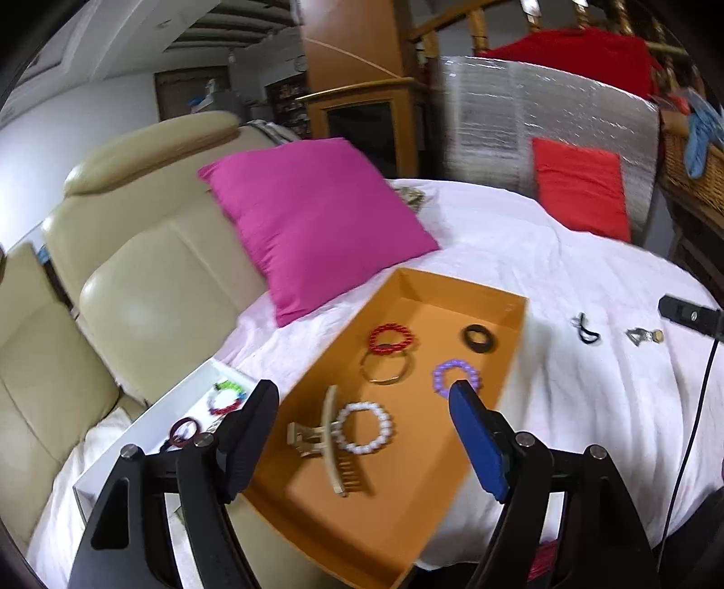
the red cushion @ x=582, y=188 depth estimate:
67cm
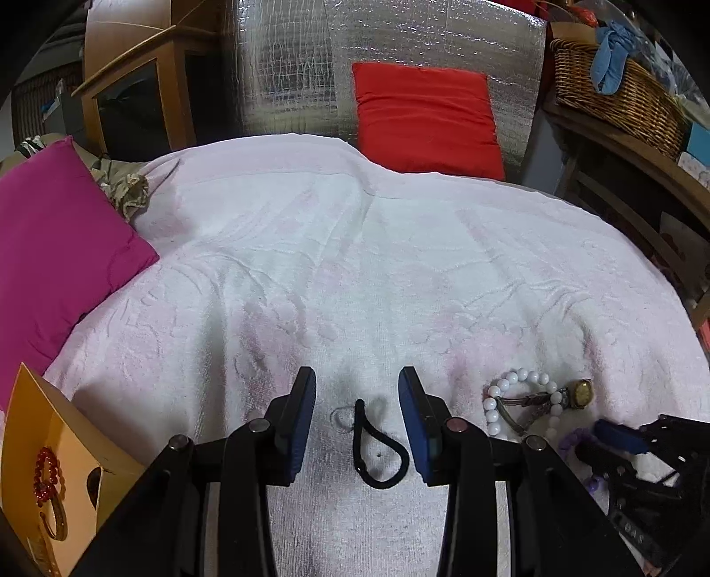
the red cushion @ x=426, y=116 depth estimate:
55cm
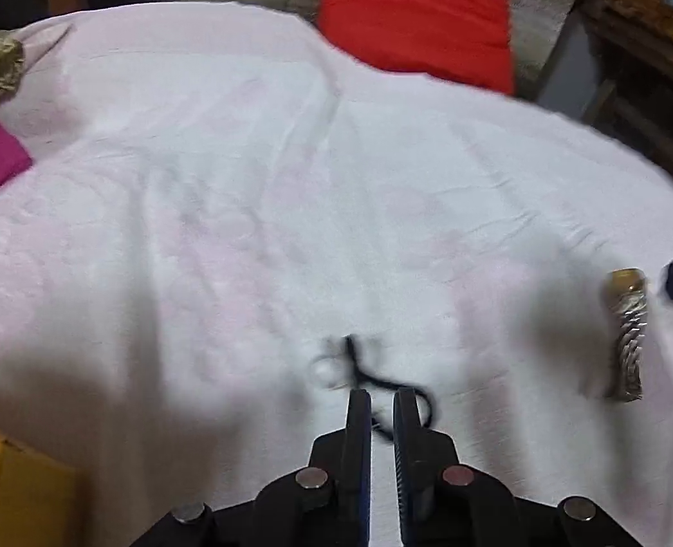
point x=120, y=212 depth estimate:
23cm
